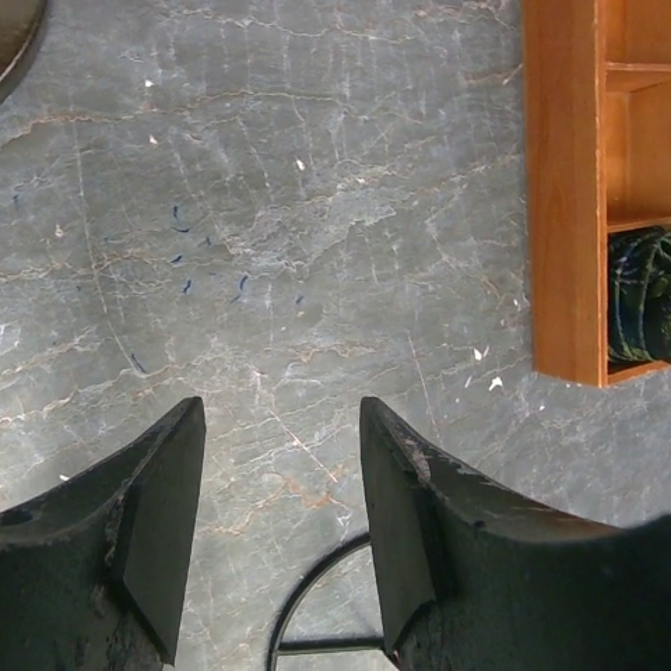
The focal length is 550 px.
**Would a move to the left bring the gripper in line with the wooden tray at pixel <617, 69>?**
no

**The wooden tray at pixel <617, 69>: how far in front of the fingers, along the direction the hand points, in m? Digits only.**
0.207

